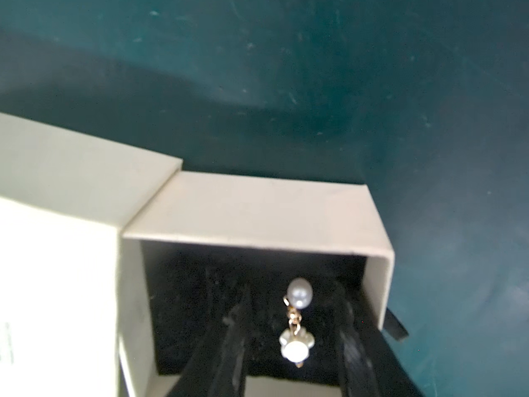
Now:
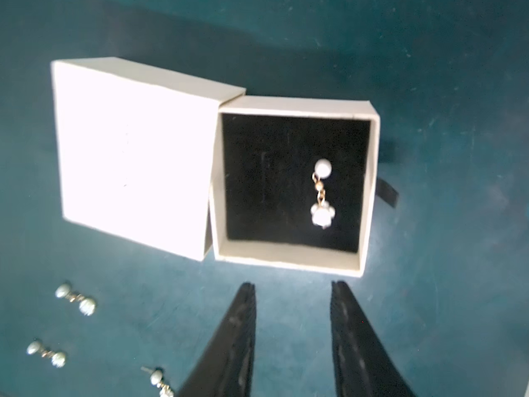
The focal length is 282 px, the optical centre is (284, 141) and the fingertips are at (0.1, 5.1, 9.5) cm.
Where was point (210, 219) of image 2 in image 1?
[125, 370]
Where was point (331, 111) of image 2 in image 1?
[312, 239]
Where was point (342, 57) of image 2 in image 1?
[330, 121]
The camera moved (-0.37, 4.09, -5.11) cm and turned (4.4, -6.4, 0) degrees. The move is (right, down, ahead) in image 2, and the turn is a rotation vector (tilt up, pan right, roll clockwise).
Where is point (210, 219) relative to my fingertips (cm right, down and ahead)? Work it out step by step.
Same point in image 1: (125, 370)
Lens distortion: small
With the camera's turn undone = (125, 370) rotated by (-4.4, 6.4, 0) degrees = (155, 394)
Shift in y = 394 - 219 = 175 px
Pixels from centre = 394 - 141 = 253 px
Depth = (focal length * move down - pixels from centre * move ahead) / shift = (282 * 4.09 - 253 * (-5.11)) / 175 = (1153.38 - (-1292.83)) / 175 = 2446.21 / 175 = 14.0 cm
Right of the camera: about -3.6 cm
Down from the camera: about 3.6 cm
Offset = (right, down, depth) - fingertips = (-3.6, 3.6, 14.0) - (0.1, 5.1, 9.5) = (-3.7, -1.5, 4.5) cm
Between the fingers? no
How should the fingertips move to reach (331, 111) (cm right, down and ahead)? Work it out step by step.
Same point in image 1: (312, 239)
Lens distortion: small
With the camera's turn undone = (312, 239) rotated by (-4.4, 6.4, 0) degrees = (346, 266)
Shift in y = 266 - 111 = 155 px
Pixels from centre = 266 - 141 = 125 px
Depth = (focal length * move down - pixels from centre * move ahead) / shift = (282 * 4.09 - 125 * (-5.11)) / 155 = (1153.38 - (-638.75)) / 155 = 1792.13 / 155 = 11.6 cm
Right of the camera = (x - centre x) * depth / focal length = (331 - 284) * 11.6 / 282 = 1.9 cm
Down from the camera = (y - centre y) * depth / focal length = (111 - 141) * 11.6 / 282 = -1.2 cm
Offset = (right, down, depth) - fingertips = (1.9, -1.2, 11.6) - (0.1, 5.1, 9.5) = (1.8, -6.3, 2.1) cm
Between the fingers? no
